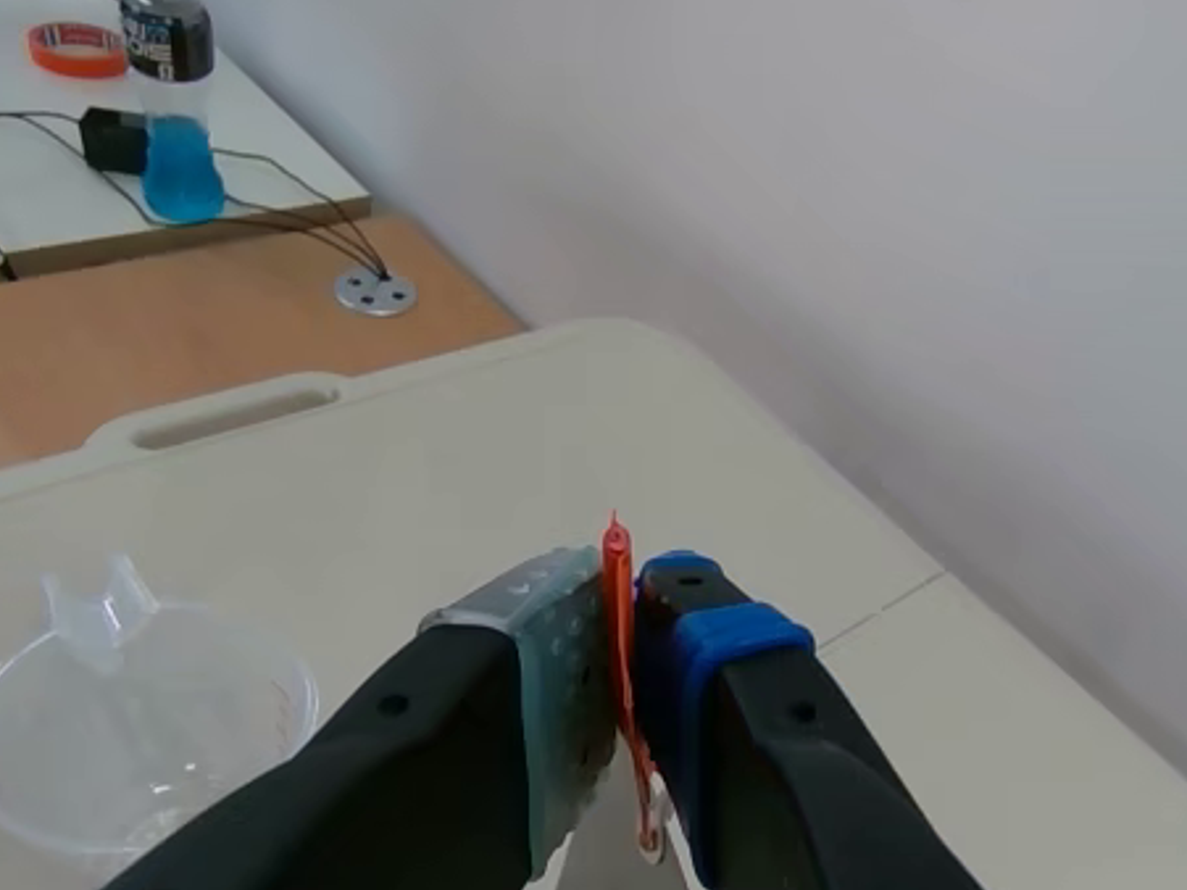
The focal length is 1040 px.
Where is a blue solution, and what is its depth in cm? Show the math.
Position in the image: (182, 183)
Edge pixels: (182, 117), (182, 222)
Apparent span = 222 - 117 = 105 px
True span ≈ 9.3 cm
Distance = focal length * true span / apparent span = 1040 * 9.3 / 105 = 92.1 cm
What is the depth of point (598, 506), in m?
0.544
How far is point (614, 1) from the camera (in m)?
0.771
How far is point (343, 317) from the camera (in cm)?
94.8
